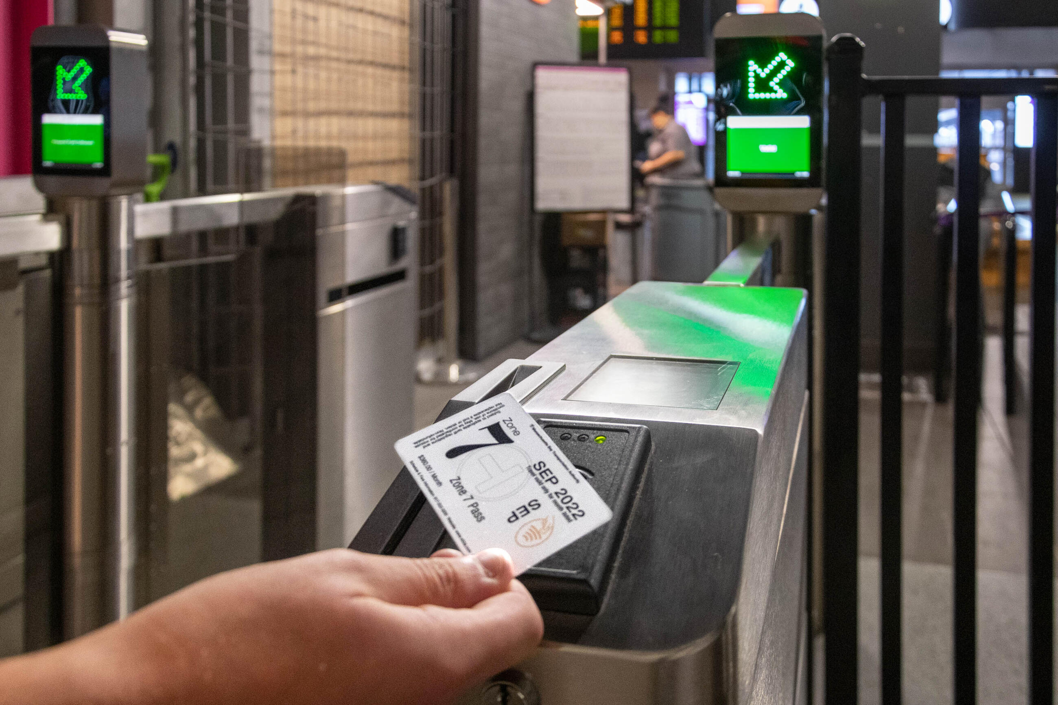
How far into the scene is the spot at pixel [341, 583], counting from the camera, in centimetres?
63.5

distance the black card reader at pixel [567, 566] and the white ticket card at pixel [501, 483]
[centimetres]
5.0

Guess how far the white ticket card at pixel [501, 483] is from the lens. [centimetres]
69.7

Depth reading at the black card reader at pixel [567, 566], in centimetres?
67.4

For this image, determine the depth of the spot at pixel [482, 468]. [centimetres]
70.2

Length of the straight line joining the spot at pixel [452, 593] and the spot at pixel [341, 583], in centimetres?
5.1

Compute the depth of the spot at pixel [612, 546] in camera coordinates. [centimetres]
68.2

What's the range from the camera to the spot at pixel [452, 593], in centimetres?
65.9

